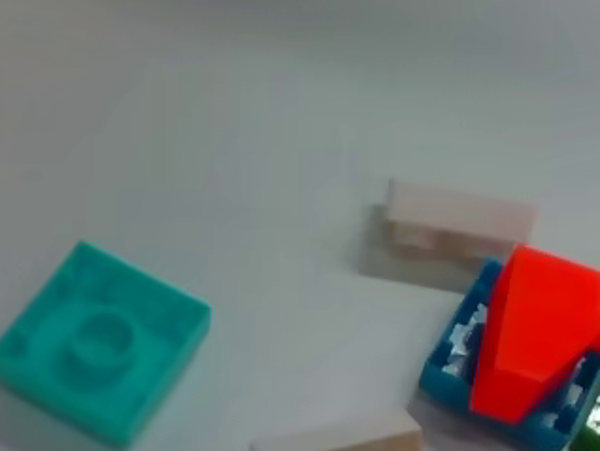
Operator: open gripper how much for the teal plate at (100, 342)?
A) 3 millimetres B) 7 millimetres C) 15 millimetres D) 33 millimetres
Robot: D
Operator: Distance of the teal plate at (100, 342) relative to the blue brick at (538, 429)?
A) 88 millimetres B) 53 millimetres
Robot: A
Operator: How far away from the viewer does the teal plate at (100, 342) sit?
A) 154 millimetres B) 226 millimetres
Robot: B
